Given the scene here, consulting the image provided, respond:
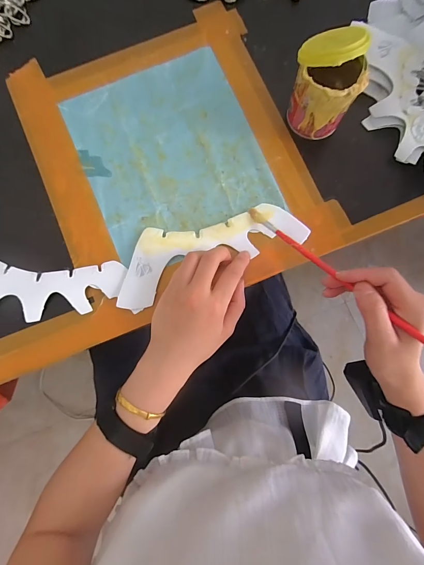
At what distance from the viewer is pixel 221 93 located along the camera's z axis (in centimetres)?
35.8

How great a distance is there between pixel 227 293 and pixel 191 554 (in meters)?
0.208

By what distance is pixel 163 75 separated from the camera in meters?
0.365

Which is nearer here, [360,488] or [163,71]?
[360,488]

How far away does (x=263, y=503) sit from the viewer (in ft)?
0.839

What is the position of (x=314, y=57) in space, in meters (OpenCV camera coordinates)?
(0.101, -0.222, 0.285)

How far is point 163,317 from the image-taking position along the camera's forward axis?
11.68 inches

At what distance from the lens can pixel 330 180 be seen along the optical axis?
368 millimetres

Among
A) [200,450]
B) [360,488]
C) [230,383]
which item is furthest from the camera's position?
[230,383]

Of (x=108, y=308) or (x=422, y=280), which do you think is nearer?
(x=108, y=308)

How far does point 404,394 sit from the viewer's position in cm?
27.4

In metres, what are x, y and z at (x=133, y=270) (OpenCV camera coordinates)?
(-0.087, -0.013, 0.319)

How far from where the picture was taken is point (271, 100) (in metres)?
0.357

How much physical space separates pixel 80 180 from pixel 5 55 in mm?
211

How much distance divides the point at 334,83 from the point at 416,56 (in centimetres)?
10.4

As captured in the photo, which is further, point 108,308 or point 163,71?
point 163,71

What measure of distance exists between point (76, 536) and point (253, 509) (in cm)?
18.4

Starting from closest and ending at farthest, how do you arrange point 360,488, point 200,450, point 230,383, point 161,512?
point 161,512, point 360,488, point 200,450, point 230,383

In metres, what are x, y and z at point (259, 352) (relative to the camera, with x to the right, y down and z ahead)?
(0.080, 0.118, 0.485)

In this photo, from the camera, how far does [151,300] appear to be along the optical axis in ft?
1.049

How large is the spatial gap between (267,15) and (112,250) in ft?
1.233

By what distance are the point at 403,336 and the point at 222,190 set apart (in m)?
0.236

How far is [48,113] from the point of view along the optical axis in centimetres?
36.1
